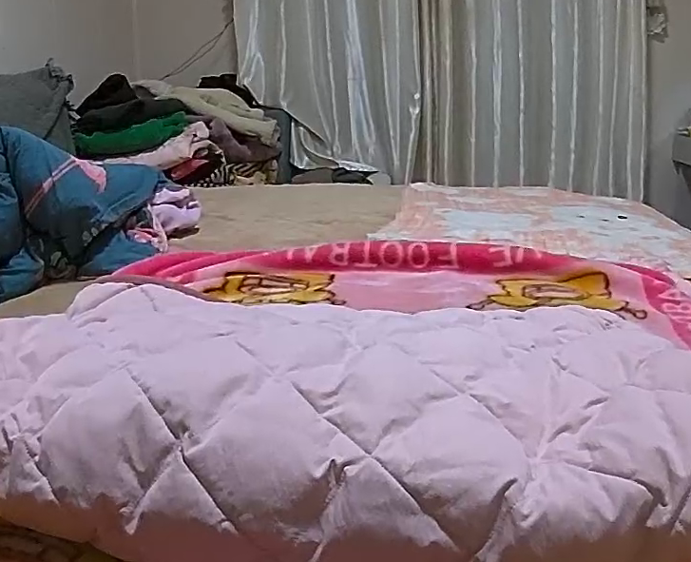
pale pink quilted jacket pixel: (x=334, y=439)
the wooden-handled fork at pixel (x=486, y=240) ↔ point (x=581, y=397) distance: no wooden-handled fork visible
